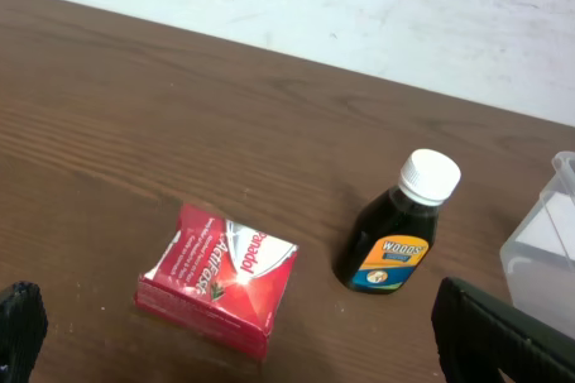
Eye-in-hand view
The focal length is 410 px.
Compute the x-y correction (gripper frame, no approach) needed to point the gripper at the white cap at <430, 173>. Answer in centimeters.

right: 11.5 centimeters; down: 4.0 centimeters

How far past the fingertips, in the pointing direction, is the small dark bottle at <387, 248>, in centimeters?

14.2 centimeters

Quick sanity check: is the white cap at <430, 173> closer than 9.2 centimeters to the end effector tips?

no

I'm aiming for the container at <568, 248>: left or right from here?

right

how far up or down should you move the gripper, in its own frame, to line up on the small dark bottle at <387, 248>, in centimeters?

down: 9.8 centimeters

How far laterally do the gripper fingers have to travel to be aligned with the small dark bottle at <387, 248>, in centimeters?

right: 10.3 centimeters

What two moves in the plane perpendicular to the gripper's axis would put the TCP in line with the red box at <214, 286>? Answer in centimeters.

left: 0.8 centimeters; down: 10.4 centimeters

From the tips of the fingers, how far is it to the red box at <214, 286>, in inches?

6.0 inches

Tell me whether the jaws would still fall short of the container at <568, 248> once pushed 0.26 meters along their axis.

no

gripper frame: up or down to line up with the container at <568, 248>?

down

